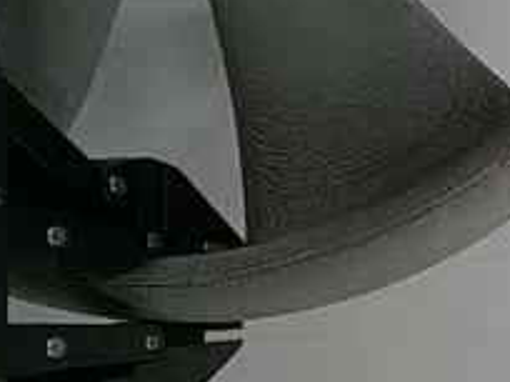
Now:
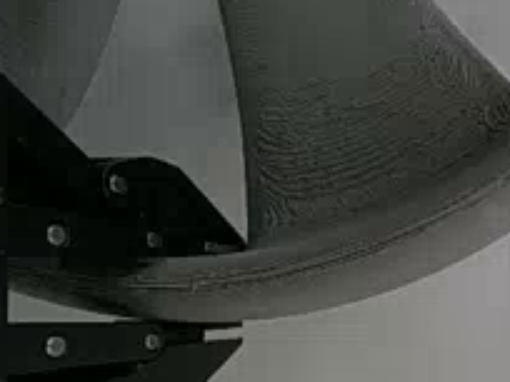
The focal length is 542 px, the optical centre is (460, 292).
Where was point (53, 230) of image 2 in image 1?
on the gripper
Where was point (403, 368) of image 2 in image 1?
[369, 343]
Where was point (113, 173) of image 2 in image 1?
on the gripper
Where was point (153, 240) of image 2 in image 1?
on the gripper
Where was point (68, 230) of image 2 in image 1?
on the gripper
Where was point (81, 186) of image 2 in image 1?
on the gripper
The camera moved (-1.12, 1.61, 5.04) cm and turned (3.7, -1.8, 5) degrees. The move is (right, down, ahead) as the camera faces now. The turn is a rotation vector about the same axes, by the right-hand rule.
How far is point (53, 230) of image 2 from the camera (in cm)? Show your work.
In image 1: it moves with the camera, so can't triangulate
Depth by eye ≈ 9.8 cm
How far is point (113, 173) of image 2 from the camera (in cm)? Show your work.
In image 1: it moves with the camera, so can't triangulate
Depth by eye ≈ 10.9 cm
